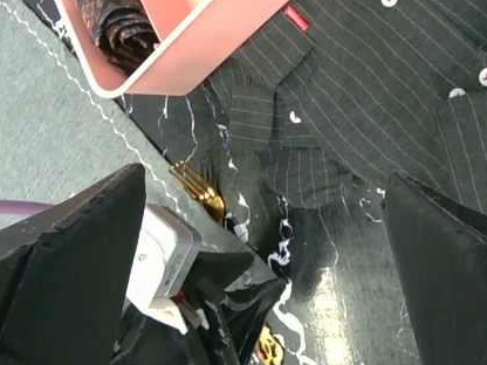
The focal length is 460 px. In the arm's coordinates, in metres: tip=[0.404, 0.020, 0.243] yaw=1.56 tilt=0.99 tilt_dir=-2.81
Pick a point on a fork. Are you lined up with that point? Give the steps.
Fork: pixel (198, 188)
Going straight down, the gripper lands at: (387, 153)
Offset right in the image ≈ -0.185 m
Offset up in the image ≈ -0.038 m
Image right, in the arm's axes = (cos(yaw), sin(yaw)) = (cos(1.56), sin(1.56)) = (0.011, 1.000)
Image up, in the arm's axes = (-sin(yaw), cos(yaw)) = (-1.000, 0.011)
Move = offset right · image right + offset up · image up = -0.185 · (0.011, 1.000) + (-0.038) · (-1.000, 0.011) = (0.036, -0.185) m
Target = tip + move = (0.404, 0.020) + (0.036, -0.185) = (0.440, -0.165) m
Length of the move = √(0.036² + (-0.185)²) = 0.188 m
Lined up (within 0.02 m)? 0.188 ≥ 0.02, so no
